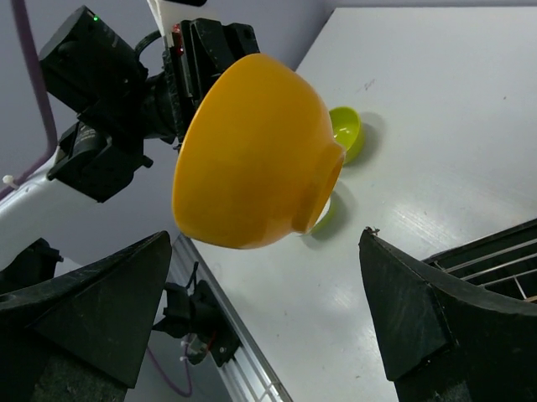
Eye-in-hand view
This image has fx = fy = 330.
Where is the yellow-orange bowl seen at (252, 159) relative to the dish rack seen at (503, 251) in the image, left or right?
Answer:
Left
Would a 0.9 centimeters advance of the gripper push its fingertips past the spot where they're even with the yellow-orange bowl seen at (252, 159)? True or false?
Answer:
False
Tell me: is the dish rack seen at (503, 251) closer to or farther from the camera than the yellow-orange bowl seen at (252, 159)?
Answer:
Farther
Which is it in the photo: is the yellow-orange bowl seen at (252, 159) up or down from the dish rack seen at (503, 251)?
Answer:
Up
